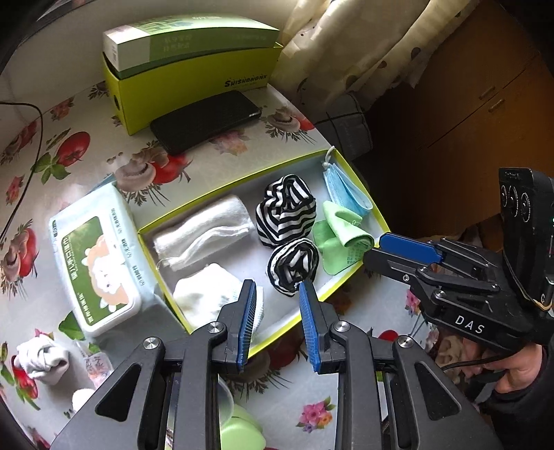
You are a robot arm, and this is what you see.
Estimate the distance that separates the rolled white towel at x=204, y=232 and the green cloth at x=339, y=235. Report lengths in millimetres. Digits only.
141
Would you say the shallow yellow-green tray at x=241, y=183 or the spot at x=413, y=103 is farther from the camera?
spot at x=413, y=103
distance from camera to the spot at x=457, y=192, in millimetres? Digits only.
659
What is the Euclidean distance between the shallow yellow-green tray at x=241, y=183 and the blue face mask at x=346, y=190, in millimetres? Digits only.
147
distance camera the blue face mask at x=346, y=190
Report lengths in millimetres. Digits only.
280
Identify whichever of the black phone at x=204, y=121 and the rolled white towel at x=204, y=232 lies farther from the camera.
black phone
Give me the depth of the green box at x=194, y=69. Report lengths in millimetres. Digits only.
208
